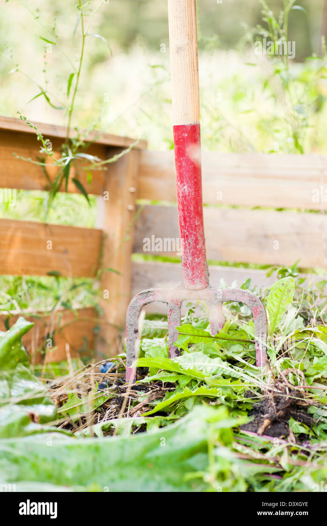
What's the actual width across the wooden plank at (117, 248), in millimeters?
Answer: It's about 66 millimeters across.
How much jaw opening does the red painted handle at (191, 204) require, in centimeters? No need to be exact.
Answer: The red painted handle at (191, 204): about 4 centimeters.
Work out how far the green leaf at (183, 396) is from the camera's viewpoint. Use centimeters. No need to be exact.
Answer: About 82 centimeters from the camera.
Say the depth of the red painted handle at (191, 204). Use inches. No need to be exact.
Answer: Close to 39 inches.
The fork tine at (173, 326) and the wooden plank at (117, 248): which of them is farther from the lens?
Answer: Probably the wooden plank.
